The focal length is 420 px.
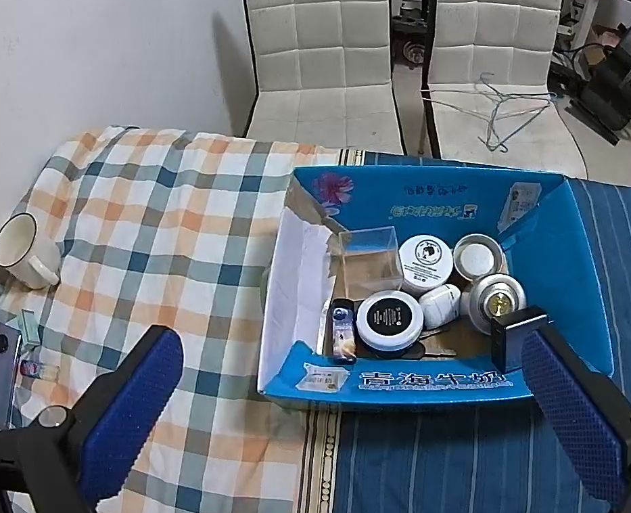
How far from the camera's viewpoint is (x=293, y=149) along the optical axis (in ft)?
2.062

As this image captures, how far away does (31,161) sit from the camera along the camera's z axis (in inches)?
22.79

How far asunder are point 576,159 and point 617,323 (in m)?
0.677

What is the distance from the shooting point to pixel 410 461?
16.08 inches

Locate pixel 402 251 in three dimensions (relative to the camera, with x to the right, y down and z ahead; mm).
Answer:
(102, -5, 486)

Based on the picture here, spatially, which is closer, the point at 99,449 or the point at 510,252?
the point at 99,449

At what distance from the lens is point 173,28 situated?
35.22 inches

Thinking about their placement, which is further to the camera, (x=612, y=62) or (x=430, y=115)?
(x=612, y=62)

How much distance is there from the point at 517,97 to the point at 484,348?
0.931 m

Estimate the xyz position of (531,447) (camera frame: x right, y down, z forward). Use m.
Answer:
(0.239, 0.227, 0.393)

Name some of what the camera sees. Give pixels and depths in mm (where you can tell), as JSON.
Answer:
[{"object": "phone", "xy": [1, 372]}, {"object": "blue cardboard box", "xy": [583, 260], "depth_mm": 383}, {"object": "white mug", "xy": [21, 250], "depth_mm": 524}]

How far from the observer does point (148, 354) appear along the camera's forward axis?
0.329 ft

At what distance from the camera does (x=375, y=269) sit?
495mm

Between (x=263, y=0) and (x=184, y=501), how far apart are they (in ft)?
3.615

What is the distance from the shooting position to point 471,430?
1.361ft

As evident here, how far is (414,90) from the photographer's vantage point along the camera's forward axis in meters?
1.720

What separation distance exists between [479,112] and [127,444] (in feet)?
3.842

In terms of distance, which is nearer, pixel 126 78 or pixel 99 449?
pixel 99 449
